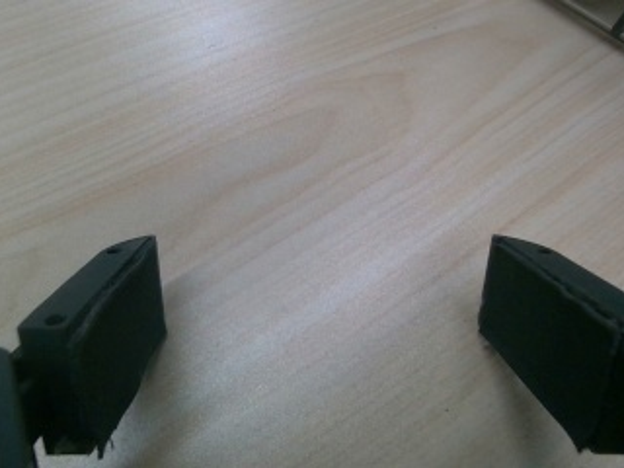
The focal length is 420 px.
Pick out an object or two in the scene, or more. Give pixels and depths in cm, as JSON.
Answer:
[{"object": "pale wooden worktop", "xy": [258, 147], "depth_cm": 13.3}]

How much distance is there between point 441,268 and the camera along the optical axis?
11.7 cm

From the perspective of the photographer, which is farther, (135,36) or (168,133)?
(135,36)

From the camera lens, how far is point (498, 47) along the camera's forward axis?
16.1cm

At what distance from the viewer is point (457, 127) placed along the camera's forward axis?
14.1cm

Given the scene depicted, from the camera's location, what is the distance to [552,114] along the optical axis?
14.7 cm

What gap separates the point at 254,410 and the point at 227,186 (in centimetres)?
6.3

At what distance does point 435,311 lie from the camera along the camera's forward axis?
111 mm

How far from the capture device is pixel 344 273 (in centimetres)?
11.4

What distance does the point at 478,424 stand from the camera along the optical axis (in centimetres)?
9.9

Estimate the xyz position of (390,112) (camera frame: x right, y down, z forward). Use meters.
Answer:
(0.026, -0.041, 0.143)

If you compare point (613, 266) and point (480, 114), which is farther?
point (480, 114)

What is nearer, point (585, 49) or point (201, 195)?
point (201, 195)

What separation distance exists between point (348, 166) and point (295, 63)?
4.9 centimetres

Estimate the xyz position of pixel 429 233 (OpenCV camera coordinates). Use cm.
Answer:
(3.3, 0.0, 12.2)

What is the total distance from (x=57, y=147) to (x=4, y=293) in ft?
0.161

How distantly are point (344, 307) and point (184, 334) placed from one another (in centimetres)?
4.1

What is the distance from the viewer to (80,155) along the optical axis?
127 millimetres
